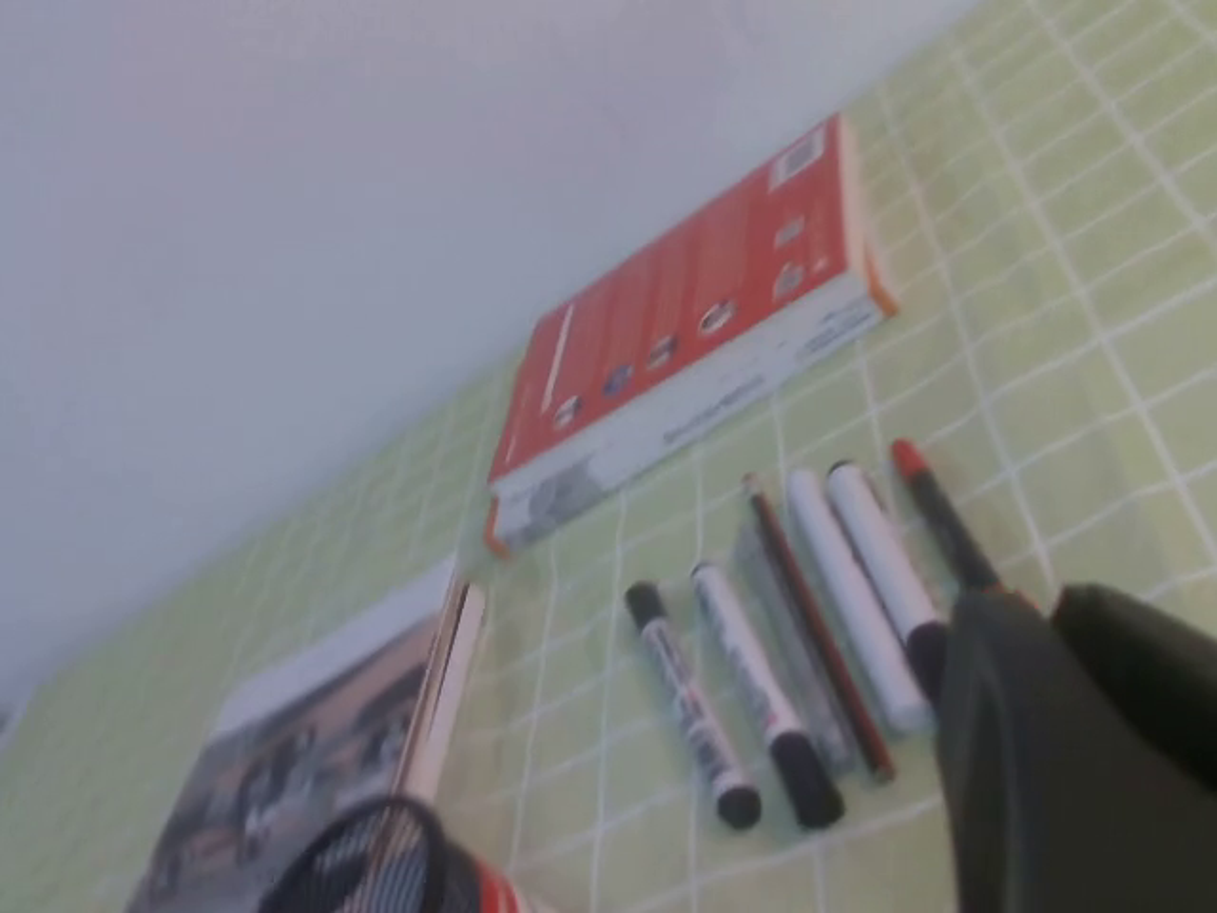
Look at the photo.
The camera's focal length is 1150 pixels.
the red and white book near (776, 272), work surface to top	3.2 centimetres
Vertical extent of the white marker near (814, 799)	1.6 centimetres
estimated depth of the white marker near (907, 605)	38.8 centimetres
